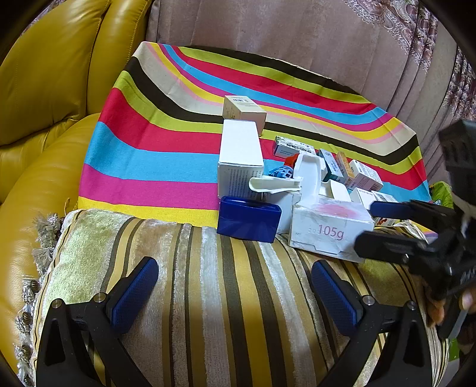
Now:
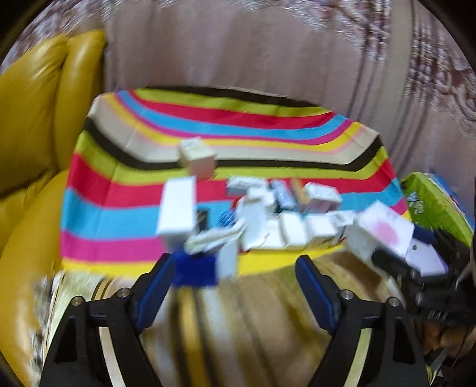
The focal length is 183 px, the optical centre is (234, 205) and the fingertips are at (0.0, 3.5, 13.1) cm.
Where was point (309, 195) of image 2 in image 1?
[355, 171]
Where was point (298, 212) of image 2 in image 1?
[344, 184]
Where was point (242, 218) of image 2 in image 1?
[299, 175]
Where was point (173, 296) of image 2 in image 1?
[223, 243]
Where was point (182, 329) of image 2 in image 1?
[237, 283]
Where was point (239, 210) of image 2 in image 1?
[296, 166]
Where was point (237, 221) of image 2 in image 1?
[295, 177]
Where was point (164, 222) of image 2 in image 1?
[224, 157]
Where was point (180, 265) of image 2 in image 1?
[236, 208]
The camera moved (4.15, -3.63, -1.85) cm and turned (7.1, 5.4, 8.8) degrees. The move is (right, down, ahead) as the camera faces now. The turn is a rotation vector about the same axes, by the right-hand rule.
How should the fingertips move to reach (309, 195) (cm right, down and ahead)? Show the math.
Match in image 1: (355, 171)
Lens distortion: too large to triangulate
Depth by eye: about 29.9 cm
Right of the camera: about 12.9 cm
Down from the camera: about -1.7 cm
From the fingertips = (right, down, depth) - fingertips = (12.9, -1.7, 29.9) - (0.0, 3.5, 13.1) = (12.9, -5.2, 16.8) cm
If I closed now, would that point be between the fingertips? no
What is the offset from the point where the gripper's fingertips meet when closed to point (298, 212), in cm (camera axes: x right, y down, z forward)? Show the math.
Match in image 1: (344, 184)
Lens distortion: too large to triangulate
Depth by eye: about 30.5 cm
Right of the camera: about 11.1 cm
Down from the camera: about 1.2 cm
From the fingertips = (right, down, depth) - fingertips = (11.1, 1.2, 30.5) - (0.0, 3.5, 13.1) = (11.1, -2.3, 17.4) cm
If I closed now, would that point be between the fingertips? no
